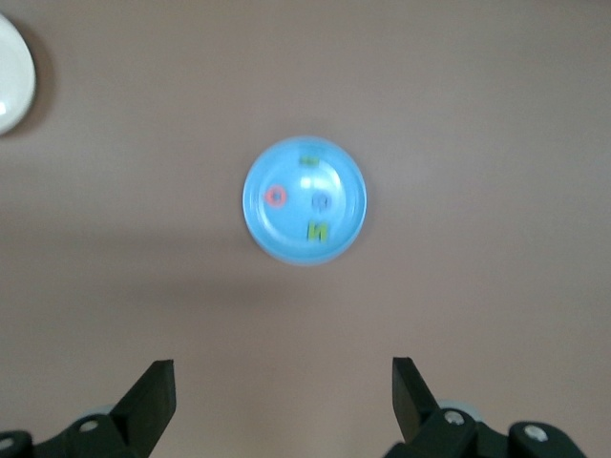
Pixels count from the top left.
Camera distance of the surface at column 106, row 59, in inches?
23.4 in.
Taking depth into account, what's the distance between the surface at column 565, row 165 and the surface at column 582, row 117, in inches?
3.2 in.
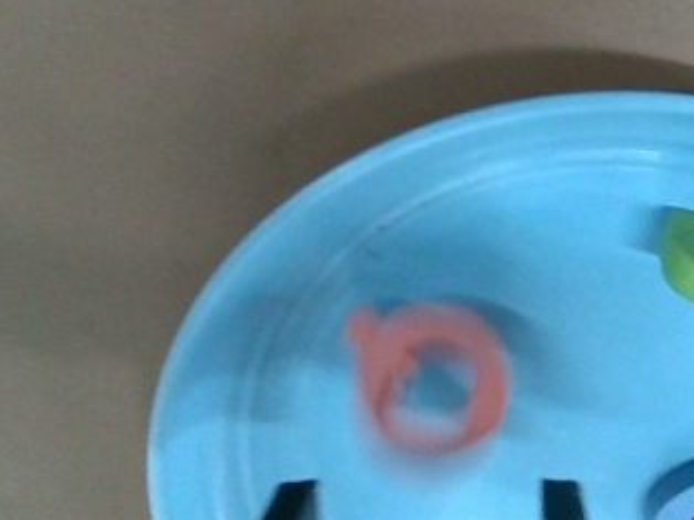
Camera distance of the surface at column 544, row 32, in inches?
6.2 in.
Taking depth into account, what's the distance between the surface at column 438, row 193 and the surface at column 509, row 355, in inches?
1.7 in.
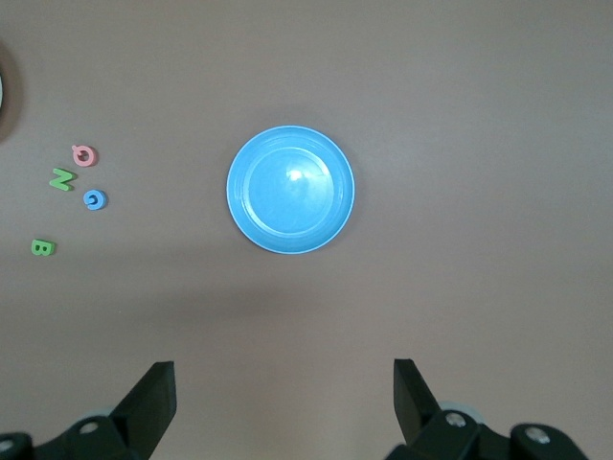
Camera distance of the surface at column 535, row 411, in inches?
24.9 in.
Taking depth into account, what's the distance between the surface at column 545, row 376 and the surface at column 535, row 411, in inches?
2.6 in.
